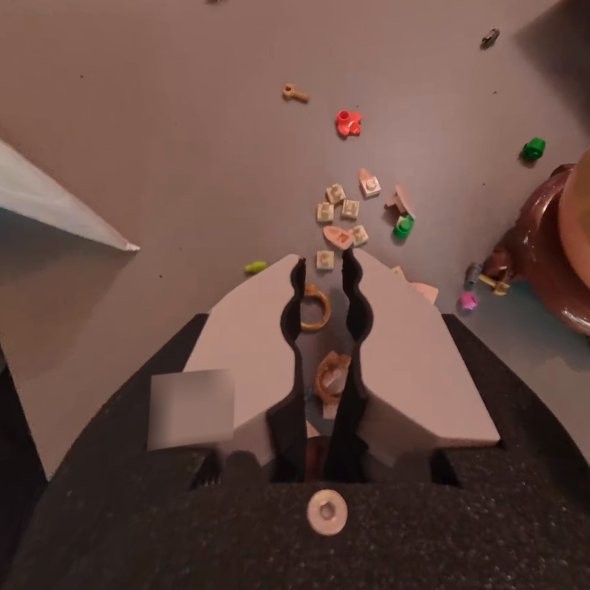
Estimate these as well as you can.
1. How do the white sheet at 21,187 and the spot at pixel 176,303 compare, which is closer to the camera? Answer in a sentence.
The nearer one is the white sheet at 21,187.
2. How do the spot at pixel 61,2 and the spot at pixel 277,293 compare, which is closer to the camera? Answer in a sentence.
The nearer one is the spot at pixel 277,293.
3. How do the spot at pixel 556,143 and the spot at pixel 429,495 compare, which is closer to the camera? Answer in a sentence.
The nearer one is the spot at pixel 429,495.
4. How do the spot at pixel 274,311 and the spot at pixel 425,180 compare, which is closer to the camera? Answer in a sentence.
The nearer one is the spot at pixel 274,311.
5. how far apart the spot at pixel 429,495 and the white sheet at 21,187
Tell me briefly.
About 5.7 inches apart.
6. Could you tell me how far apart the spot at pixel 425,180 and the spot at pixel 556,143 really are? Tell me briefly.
Just about 3.1 inches.
